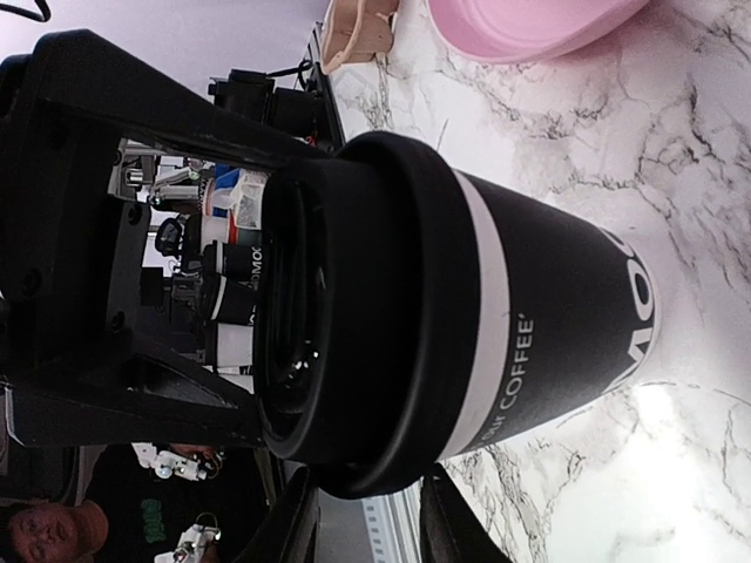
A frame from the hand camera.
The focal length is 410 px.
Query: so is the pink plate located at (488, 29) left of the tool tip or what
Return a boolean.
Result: False
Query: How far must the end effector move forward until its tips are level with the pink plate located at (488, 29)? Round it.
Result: 7in
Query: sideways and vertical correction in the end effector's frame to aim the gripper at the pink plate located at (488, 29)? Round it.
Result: Right by 3in and up by 5in
